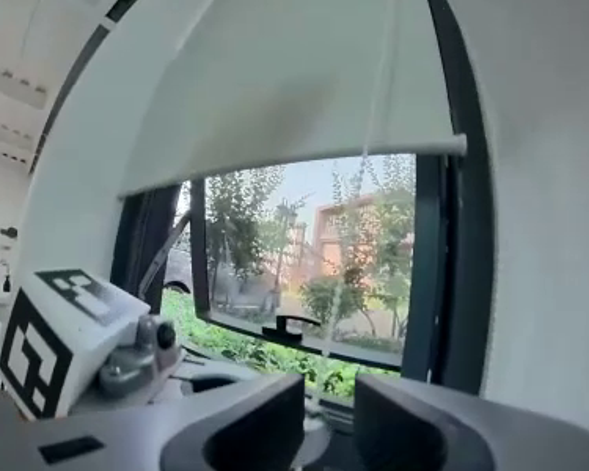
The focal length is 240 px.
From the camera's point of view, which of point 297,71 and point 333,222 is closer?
point 297,71

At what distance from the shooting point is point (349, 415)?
0.25 m

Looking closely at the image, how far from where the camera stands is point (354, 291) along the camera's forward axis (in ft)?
1.62

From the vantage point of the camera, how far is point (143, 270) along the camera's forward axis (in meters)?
0.61

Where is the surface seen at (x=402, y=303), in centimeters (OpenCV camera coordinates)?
(22.0, 13.9, 43.7)

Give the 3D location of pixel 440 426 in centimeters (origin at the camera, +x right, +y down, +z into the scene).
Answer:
(3.9, 5.3, 4.6)

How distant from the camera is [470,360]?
16.3 centimetres

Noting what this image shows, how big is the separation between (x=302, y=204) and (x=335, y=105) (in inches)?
11.67

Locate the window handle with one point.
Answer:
(281, 327)

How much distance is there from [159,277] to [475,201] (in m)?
0.76

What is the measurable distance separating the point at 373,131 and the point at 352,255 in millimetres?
296

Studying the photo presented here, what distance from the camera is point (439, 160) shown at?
0.841ft

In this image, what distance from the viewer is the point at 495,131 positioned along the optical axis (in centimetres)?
17.7

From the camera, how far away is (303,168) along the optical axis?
0.58m

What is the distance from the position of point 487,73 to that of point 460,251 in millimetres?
201

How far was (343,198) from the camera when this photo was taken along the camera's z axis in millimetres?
521

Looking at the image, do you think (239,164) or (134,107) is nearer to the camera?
(239,164)

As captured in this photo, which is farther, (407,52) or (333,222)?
(333,222)
